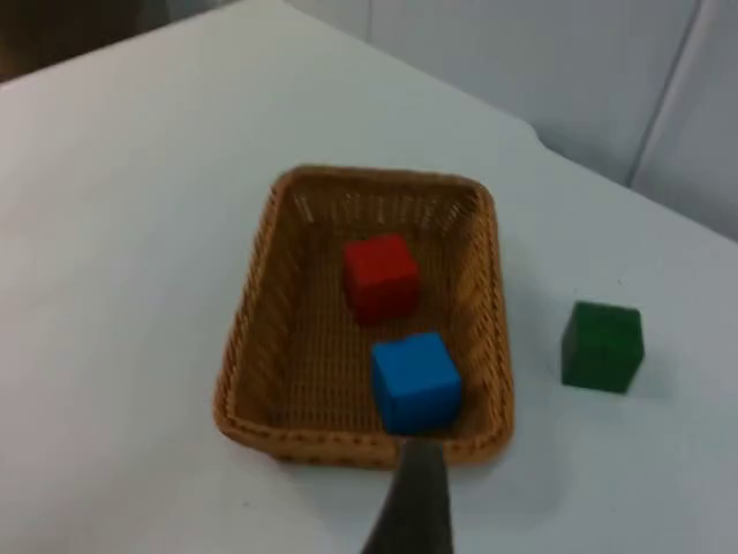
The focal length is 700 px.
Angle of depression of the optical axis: 44°
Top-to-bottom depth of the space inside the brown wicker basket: 57 millimeters
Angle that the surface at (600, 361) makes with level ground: 90°
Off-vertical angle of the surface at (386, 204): 16°
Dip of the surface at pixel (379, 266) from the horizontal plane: 1°
